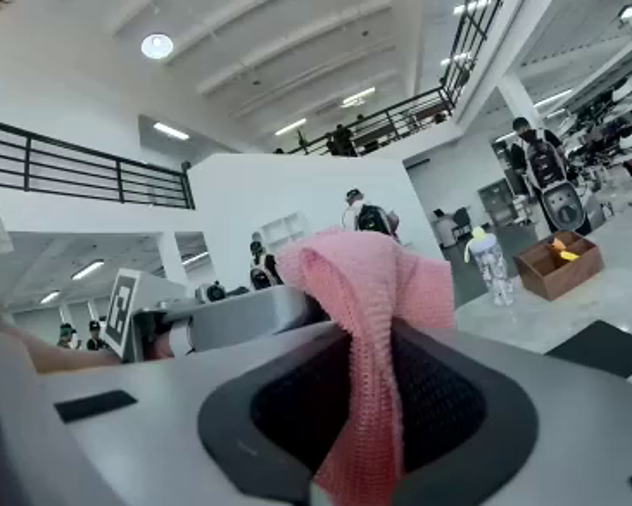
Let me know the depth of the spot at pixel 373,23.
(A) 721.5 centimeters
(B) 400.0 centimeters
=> (B)
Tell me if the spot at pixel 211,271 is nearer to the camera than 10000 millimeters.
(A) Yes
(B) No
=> (A)
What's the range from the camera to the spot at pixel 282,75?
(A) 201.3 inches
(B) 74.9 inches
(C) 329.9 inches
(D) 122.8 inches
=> (A)
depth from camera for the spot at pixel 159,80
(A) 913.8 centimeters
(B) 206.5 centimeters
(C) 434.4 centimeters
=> (C)
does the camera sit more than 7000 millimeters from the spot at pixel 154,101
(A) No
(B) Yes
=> (A)
